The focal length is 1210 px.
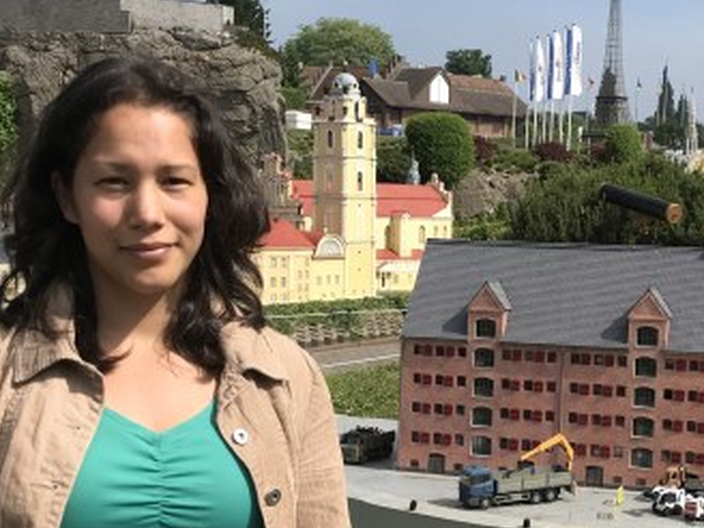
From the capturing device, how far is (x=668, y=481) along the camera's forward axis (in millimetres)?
24863

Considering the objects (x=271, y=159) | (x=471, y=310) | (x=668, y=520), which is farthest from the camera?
(x=271, y=159)

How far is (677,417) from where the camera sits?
25046mm

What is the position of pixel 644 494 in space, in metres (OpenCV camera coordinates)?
(6.14, 4.85, 24.76)

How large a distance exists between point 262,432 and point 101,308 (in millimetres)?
493

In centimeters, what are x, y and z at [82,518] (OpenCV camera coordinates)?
(-60, 57, 278)

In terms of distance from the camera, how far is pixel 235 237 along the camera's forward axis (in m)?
3.24

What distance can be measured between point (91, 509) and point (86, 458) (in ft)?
0.38

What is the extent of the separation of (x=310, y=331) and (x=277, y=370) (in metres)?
45.7

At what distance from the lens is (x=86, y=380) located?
2.88m

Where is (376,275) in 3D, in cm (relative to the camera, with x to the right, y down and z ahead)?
(116, 56, 5561)

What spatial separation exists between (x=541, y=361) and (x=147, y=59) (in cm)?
2385

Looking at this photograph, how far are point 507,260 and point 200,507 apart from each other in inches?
989

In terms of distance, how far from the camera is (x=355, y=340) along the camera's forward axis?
164 ft

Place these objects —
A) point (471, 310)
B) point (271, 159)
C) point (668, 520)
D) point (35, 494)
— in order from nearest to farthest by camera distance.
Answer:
point (35, 494)
point (668, 520)
point (471, 310)
point (271, 159)

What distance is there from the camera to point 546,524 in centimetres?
2225

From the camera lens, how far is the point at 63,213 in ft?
10.2

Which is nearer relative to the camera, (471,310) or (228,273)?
(228,273)

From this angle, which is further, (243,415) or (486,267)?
(486,267)

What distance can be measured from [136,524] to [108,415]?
0.85ft

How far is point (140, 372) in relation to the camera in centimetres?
298

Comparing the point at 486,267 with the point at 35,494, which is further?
the point at 486,267

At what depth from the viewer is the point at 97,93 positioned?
3046mm
